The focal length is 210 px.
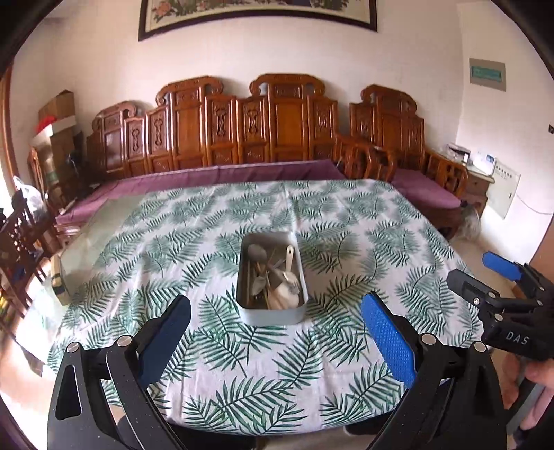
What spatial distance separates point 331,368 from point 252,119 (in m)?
1.45

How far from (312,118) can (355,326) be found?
137.4 centimetres

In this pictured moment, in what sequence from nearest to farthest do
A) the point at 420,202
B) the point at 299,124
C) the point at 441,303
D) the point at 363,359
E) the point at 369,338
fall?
the point at 363,359
the point at 369,338
the point at 441,303
the point at 420,202
the point at 299,124

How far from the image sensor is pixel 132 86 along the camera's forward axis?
106.5 centimetres

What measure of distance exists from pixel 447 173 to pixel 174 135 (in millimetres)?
2005

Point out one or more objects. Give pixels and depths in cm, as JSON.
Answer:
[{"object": "leaf-patterned tablecloth", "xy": [215, 353], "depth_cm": 31.0}, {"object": "carved wooden bench", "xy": [242, 138], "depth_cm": 134.3}, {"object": "grey rectangular container", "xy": [274, 313], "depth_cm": 33.1}]

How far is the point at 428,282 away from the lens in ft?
1.37

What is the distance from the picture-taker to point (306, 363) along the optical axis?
0.979 ft

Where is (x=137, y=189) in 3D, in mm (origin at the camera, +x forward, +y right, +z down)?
(1150, -901, -302)

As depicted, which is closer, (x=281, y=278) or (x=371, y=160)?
(x=281, y=278)

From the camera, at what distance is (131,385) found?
44mm

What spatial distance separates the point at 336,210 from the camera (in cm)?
67.5

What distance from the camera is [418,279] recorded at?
0.43 metres

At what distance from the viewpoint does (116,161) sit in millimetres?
1306

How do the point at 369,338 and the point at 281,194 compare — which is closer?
the point at 369,338

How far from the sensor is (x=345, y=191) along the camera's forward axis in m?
0.79

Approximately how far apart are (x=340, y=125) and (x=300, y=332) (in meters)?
1.50

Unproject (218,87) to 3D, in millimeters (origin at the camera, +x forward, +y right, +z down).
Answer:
(1169, -402, -1022)
